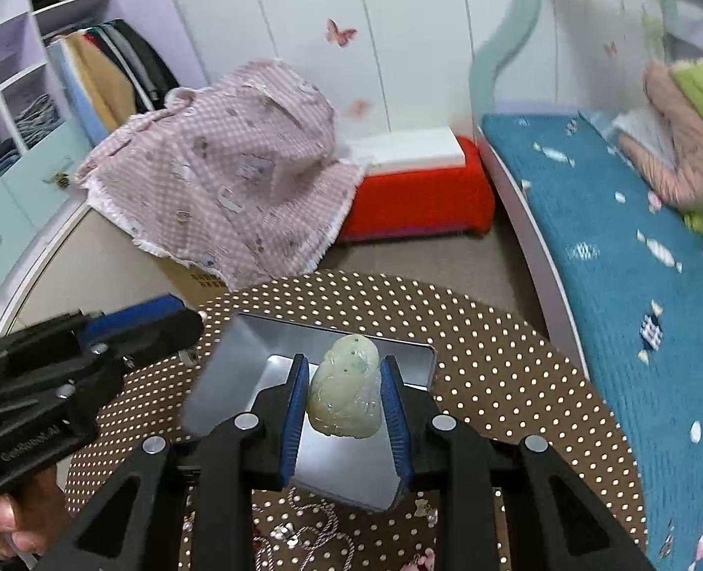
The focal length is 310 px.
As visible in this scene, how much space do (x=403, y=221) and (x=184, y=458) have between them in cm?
120.6

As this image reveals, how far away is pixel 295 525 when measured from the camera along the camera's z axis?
16.3 cm

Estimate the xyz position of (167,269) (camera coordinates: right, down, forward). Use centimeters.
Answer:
(-67.8, -6.0, 100.2)

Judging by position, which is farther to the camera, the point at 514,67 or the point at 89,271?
the point at 514,67

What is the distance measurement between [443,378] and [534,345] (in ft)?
0.256

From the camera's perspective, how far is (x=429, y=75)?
3.392 ft

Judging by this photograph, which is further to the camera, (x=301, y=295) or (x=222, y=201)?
(x=222, y=201)

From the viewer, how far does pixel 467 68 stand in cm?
97.8

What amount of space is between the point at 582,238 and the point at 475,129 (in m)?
0.811

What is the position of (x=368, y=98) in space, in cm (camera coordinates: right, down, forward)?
(7.6, -79.9, 114.9)

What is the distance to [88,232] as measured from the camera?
2.244 feet

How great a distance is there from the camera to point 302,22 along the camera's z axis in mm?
890

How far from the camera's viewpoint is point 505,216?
1288 mm

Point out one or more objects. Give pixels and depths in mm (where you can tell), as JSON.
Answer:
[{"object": "pale green jade pendant", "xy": [344, 393], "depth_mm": 112}, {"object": "silver chain", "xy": [329, 534]}, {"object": "polka-dot tablecloth", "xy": [494, 362], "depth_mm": 211}]

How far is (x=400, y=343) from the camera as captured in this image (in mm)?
169

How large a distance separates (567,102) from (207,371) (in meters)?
1.595

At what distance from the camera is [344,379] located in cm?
11.5

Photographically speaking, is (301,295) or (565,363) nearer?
(565,363)
